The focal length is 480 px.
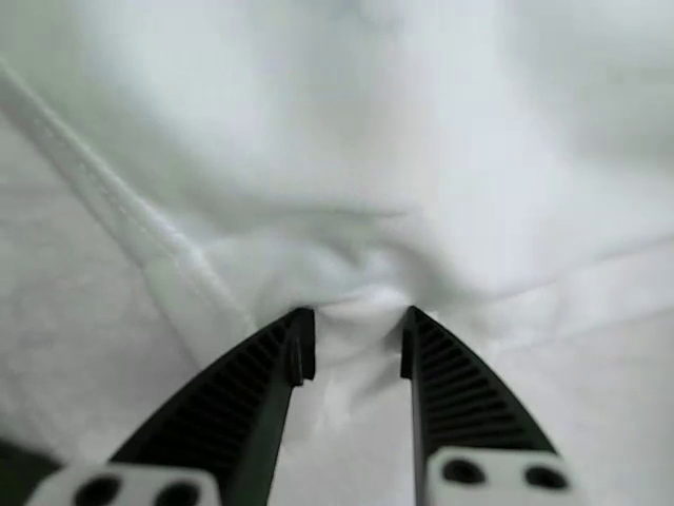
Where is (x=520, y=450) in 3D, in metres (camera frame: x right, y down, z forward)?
(0.031, 0.033, 0.078)

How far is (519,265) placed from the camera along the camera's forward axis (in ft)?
0.40

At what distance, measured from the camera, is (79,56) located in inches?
4.12

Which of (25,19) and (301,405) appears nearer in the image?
(25,19)

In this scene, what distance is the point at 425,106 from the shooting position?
0.11m

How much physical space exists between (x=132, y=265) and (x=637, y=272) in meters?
0.12

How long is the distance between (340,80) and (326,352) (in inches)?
2.71

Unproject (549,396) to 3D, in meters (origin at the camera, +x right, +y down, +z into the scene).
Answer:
(0.060, 0.040, 0.129)

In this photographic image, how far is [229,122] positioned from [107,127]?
0.090ft

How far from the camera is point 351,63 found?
106 millimetres

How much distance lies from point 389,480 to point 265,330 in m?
0.06

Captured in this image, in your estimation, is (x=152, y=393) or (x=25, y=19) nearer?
(x=25, y=19)

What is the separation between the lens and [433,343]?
110 millimetres

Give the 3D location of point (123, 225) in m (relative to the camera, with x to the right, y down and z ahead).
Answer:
(-0.049, -0.005, 0.117)

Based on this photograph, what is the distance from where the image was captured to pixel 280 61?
0.347 ft

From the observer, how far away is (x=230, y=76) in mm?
107

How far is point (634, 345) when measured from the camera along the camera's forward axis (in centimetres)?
12.3

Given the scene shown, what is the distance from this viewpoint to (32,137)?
0.364 feet

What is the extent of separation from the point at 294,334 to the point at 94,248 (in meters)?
0.05

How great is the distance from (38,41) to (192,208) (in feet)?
0.16
